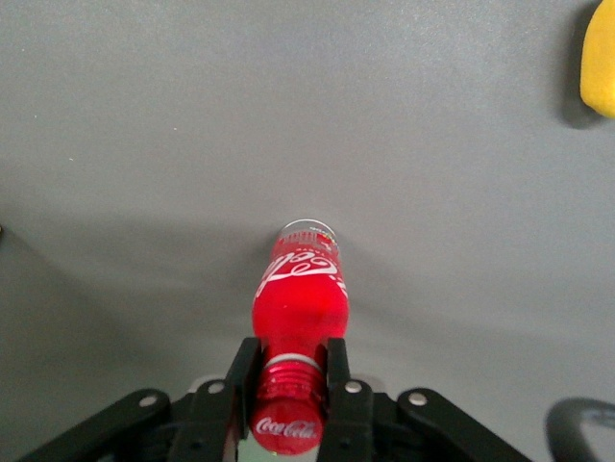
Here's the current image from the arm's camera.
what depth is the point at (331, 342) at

0.143m.

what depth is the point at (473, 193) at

0.285m.

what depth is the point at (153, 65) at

0.264m.

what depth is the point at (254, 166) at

0.282m.

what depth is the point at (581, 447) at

0.348m.

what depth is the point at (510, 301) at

0.309m.

